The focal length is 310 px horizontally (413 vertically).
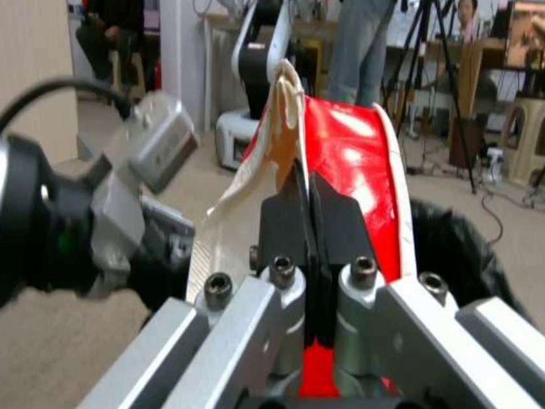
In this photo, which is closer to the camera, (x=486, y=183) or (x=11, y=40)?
(x=11, y=40)

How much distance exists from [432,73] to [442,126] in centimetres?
44.2

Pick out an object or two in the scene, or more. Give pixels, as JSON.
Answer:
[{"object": "carton", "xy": [351, 178]}]

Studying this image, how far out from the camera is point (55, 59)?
4.911 ft

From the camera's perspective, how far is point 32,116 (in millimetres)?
1432

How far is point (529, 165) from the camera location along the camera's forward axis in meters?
1.92

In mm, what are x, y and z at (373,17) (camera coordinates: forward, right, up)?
(1648, 545, 753)

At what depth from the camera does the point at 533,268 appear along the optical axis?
105.0 centimetres

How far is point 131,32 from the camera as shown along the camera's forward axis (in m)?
2.86

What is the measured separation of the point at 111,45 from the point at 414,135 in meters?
2.87

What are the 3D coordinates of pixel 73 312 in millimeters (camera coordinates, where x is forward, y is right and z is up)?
(735, -460, -188)

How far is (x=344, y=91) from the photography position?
5.855 ft

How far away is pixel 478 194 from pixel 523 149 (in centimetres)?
51.8

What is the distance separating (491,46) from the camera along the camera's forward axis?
82.92 inches

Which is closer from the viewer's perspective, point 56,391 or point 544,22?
point 56,391

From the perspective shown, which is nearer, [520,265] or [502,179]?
[520,265]

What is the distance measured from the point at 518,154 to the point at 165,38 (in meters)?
2.33

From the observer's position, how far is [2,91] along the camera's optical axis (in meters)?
1.31
